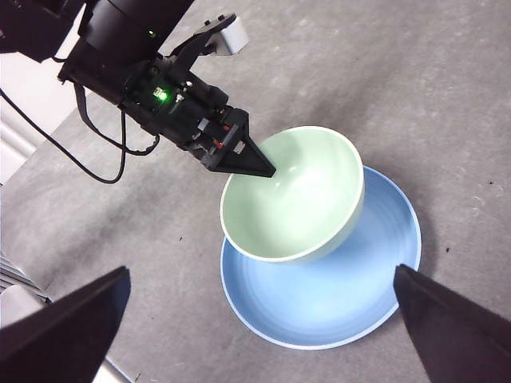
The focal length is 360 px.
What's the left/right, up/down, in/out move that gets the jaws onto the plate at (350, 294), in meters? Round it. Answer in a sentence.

The move is 0.08m to the right, 0.14m down and 0.17m forward.

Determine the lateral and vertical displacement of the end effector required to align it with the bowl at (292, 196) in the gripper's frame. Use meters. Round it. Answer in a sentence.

The sideways and vertical offset from the gripper's axis to the bowl at (292, 196) is 0.03m to the right and 0.07m down.

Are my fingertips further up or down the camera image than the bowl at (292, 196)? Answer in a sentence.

The fingertips are further down in the camera image.

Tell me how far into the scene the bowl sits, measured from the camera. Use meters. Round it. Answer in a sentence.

I'd say 0.37m.

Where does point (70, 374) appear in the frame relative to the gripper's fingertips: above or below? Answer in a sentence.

Point (70, 374) appears below the gripper's fingertips in the frame.

